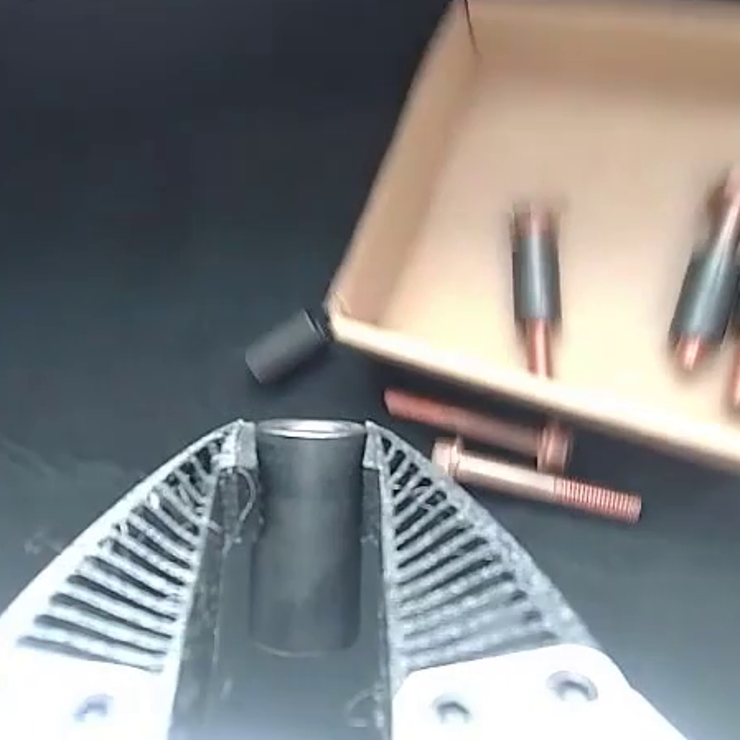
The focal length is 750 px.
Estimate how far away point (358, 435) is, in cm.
12.7
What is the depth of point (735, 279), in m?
0.268
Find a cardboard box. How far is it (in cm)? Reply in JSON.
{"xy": [444, 229], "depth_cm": 31.9}
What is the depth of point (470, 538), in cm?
10.4
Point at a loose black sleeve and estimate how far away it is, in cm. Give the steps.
Pixel: (287, 346)
Endpoints: (275, 325), (303, 366)
Apparent size = √((303 − 275)² + (366 − 325)²) = 50 px
Physical size ≈ 2.2 cm
Distance = focal length × physical size / apparent size = 750 × 2.2 / 50 = 33.0 cm
